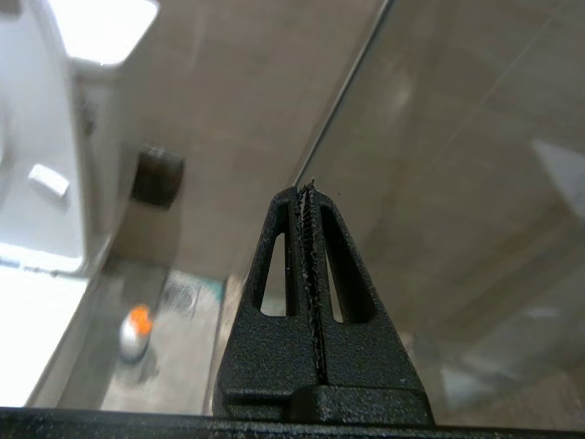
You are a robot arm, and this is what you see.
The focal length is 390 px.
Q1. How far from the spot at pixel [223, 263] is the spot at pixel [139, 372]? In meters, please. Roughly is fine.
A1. Roughly 0.32m

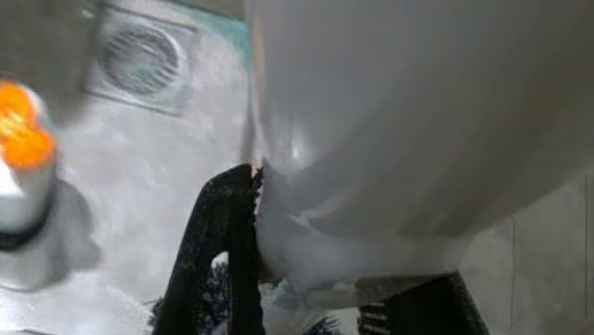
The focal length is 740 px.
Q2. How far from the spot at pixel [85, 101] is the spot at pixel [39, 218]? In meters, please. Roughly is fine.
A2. Roughly 0.23m

